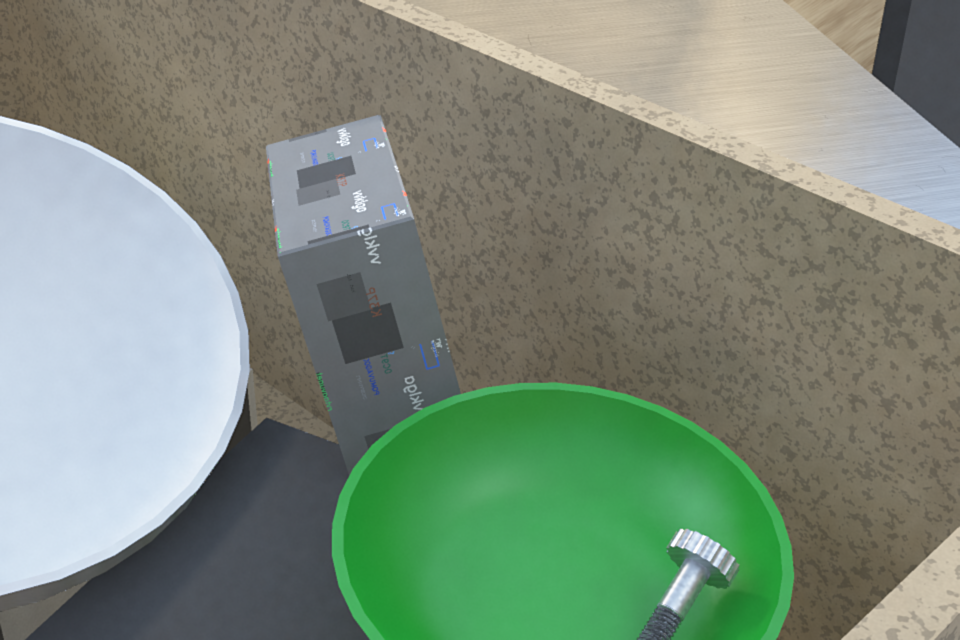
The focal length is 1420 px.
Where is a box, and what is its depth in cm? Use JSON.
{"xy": [358, 280], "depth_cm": 40.7}
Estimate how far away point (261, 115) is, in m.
0.60
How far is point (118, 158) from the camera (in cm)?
70.3
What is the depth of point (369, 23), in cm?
52.0
